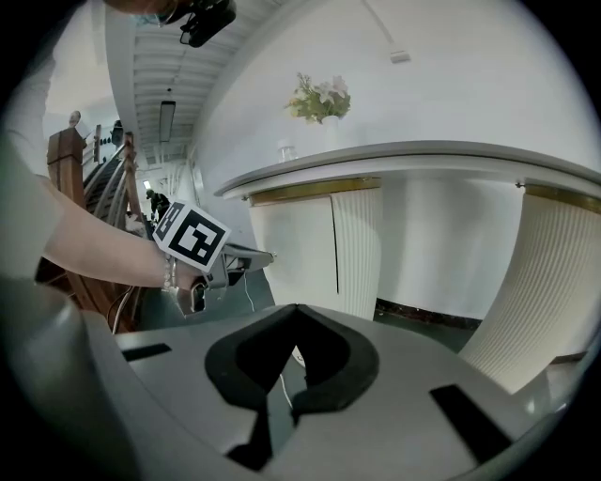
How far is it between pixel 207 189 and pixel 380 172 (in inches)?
109.44

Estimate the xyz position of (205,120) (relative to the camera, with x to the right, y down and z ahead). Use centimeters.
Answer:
(-151.4, -184.1, 161.2)

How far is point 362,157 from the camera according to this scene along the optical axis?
0.435ft

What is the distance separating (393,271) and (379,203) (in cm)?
49.8

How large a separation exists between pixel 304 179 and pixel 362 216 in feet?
0.518

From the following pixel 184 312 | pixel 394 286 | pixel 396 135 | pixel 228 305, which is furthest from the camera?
pixel 228 305

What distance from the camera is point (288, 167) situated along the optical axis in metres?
0.160

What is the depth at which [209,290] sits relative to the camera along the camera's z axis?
0.189 metres

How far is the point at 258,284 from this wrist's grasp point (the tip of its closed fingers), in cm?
116.8

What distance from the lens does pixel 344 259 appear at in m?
0.287

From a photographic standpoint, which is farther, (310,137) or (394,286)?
(310,137)

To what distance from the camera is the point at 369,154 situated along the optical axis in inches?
4.91

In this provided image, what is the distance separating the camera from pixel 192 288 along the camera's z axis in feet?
0.580

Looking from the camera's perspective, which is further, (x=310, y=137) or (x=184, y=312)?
(x=310, y=137)

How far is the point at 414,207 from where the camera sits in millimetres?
493

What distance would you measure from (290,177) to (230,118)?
1704 millimetres

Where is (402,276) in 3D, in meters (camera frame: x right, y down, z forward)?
(0.507, 0.200, 0.606)

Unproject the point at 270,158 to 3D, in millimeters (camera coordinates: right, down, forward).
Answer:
(-222, -585, 969)

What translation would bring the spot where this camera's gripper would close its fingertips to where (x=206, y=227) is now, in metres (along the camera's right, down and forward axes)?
(-0.115, -0.064, 0.056)

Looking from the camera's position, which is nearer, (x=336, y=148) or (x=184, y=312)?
(x=184, y=312)

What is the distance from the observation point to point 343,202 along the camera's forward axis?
0.249 meters

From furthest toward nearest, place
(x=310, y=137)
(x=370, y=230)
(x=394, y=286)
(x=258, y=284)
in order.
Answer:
(x=258, y=284) > (x=310, y=137) > (x=394, y=286) > (x=370, y=230)

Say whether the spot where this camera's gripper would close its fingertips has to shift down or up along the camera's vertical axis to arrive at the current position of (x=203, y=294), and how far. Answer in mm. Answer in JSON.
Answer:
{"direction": "down", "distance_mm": 37}

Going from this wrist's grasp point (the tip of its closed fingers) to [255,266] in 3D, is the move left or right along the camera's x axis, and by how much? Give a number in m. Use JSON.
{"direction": "left", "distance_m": 0.073}

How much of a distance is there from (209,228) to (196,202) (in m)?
3.805

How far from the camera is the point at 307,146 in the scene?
0.751m

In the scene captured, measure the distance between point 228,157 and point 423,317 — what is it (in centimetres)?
214.6
